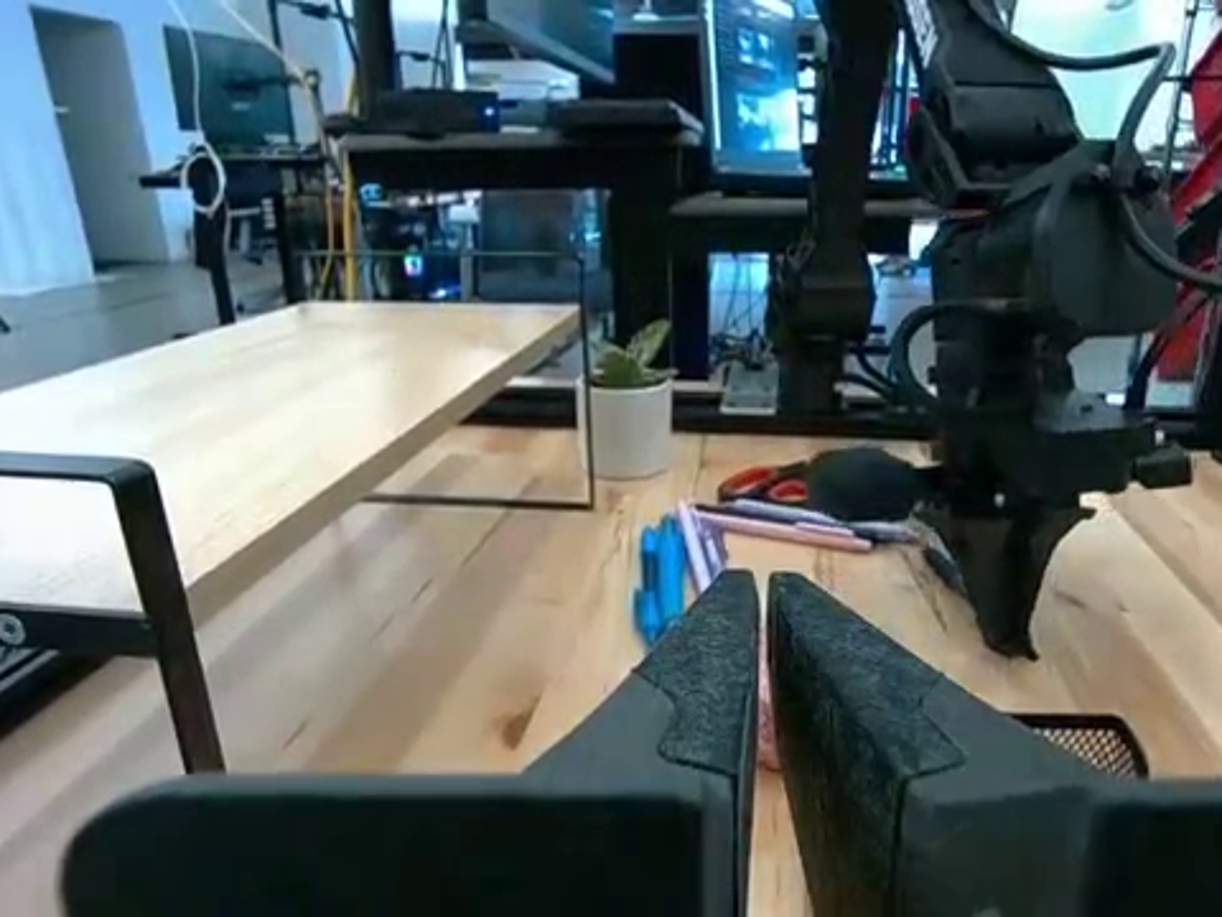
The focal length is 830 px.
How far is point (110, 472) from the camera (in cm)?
16.0
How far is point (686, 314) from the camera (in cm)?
108.3
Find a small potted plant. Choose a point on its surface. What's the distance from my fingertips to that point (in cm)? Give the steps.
Where the fingertips would meet: at (768, 611), depth ≈ 11.0 cm
Small potted plant: at (630, 385), depth ≈ 65.5 cm
Ahead = object depth - fingertip depth = 65.5 - 11.0 = 54.5 cm
Right of the fingertips ≈ -5.9 cm
Down from the fingertips ≈ -8.4 cm
Distance = sqrt(ahead^2 + right^2 + down^2) = sqrt(54.5^2 + (-5.9)^2 + (-8.4)^2) = 55.5 cm
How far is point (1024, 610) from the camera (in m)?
0.413
